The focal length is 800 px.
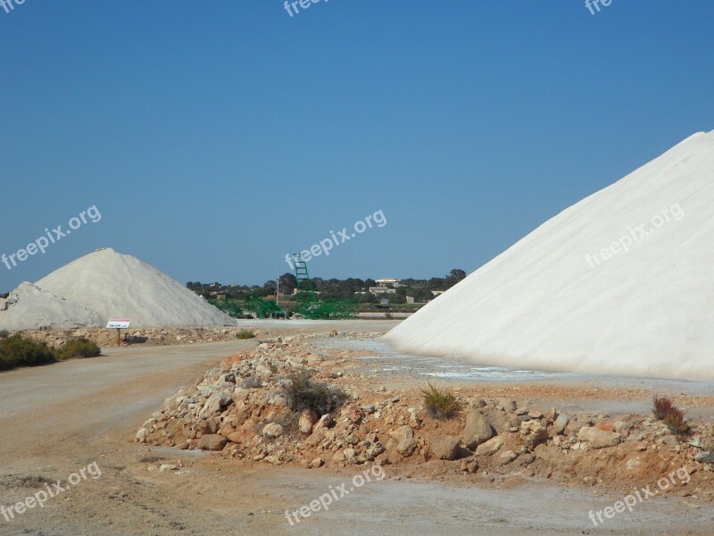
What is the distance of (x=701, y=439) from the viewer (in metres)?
7.95

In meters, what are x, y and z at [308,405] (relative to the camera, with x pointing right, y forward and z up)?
(-0.63, 10.40, -1.77)

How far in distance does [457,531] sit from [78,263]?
52674 mm

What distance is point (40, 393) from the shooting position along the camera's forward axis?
17.5m

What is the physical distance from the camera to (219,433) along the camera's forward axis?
35.3 feet

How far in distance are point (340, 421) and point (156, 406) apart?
575 cm

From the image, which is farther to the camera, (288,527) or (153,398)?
(153,398)

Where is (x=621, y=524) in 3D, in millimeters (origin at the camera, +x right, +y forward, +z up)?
(2213, 6723, -2146)

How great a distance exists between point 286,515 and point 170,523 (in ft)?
3.34

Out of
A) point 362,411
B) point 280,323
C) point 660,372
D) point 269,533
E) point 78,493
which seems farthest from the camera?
point 280,323

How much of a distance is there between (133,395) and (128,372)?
572 centimetres

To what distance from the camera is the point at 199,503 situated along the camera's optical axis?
7730 mm

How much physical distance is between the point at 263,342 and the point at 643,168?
49.6ft

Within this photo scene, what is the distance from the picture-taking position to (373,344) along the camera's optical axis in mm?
24844

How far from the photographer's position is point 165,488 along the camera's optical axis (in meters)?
8.40

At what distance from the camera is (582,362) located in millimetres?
14852

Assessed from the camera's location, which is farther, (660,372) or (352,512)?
(660,372)

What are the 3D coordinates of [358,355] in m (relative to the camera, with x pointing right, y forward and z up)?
(0.03, 19.84, -2.15)

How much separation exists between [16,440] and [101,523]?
16.7 feet

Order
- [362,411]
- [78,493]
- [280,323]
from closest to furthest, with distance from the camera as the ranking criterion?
[78,493] → [362,411] → [280,323]

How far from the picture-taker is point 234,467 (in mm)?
9438

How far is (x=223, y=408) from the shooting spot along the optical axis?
37.2 feet

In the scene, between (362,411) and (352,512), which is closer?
(352,512)
